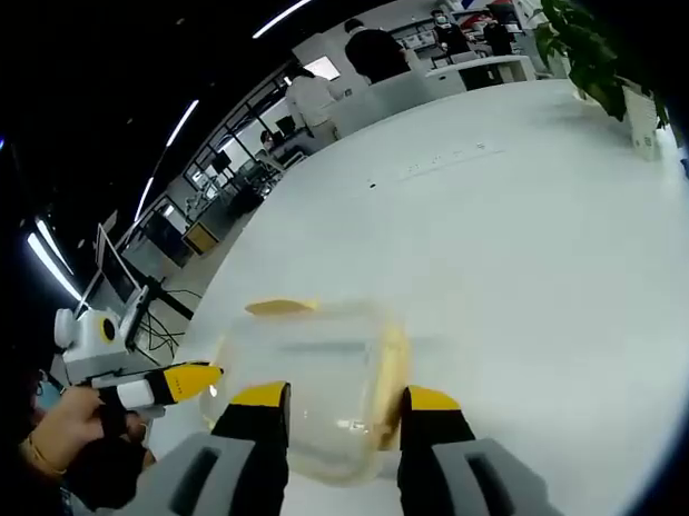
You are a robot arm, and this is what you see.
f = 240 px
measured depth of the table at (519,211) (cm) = 19.6
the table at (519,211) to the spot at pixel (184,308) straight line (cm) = 94.9
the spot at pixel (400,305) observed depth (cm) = 20.8
